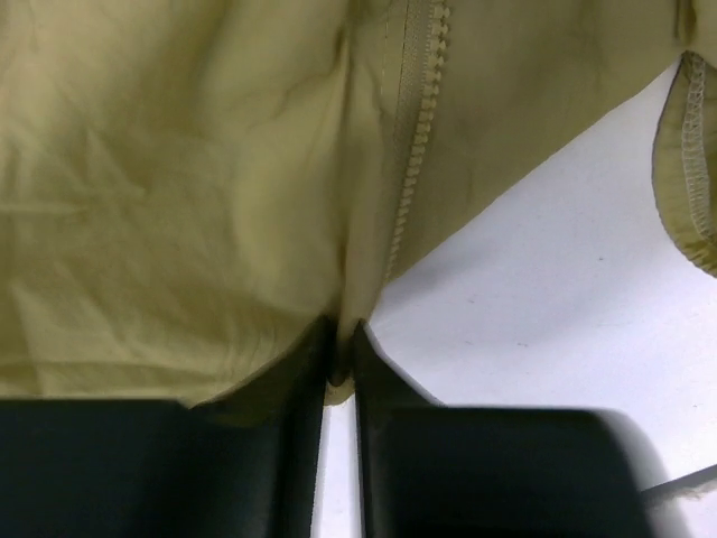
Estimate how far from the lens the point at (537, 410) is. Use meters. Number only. 0.034
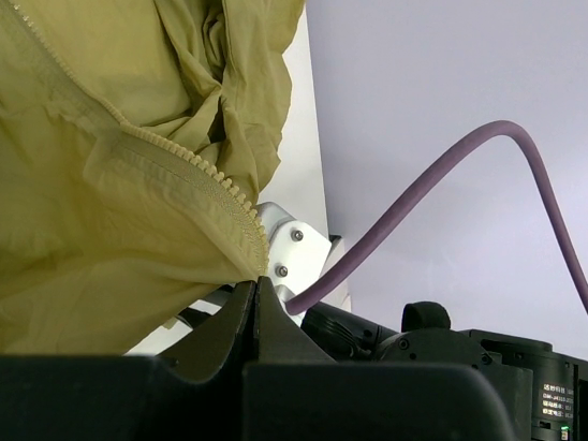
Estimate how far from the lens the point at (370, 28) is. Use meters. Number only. 0.635
